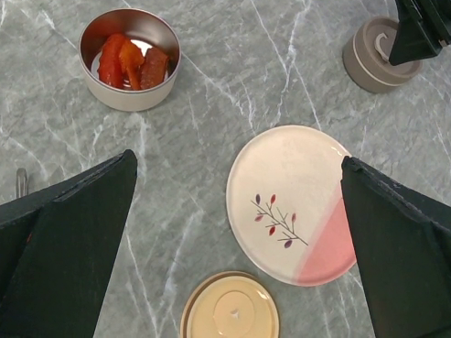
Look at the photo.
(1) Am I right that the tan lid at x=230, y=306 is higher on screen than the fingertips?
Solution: no
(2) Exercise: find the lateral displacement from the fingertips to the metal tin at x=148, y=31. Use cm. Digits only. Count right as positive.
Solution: -13.3
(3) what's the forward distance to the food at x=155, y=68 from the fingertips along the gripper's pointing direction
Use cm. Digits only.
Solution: 25.9
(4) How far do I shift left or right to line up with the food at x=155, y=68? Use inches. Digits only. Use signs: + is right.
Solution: -4.8
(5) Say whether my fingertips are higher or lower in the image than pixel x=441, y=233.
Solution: higher
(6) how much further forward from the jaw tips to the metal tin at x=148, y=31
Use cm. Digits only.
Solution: 30.1
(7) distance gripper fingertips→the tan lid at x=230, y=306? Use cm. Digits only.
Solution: 31.5
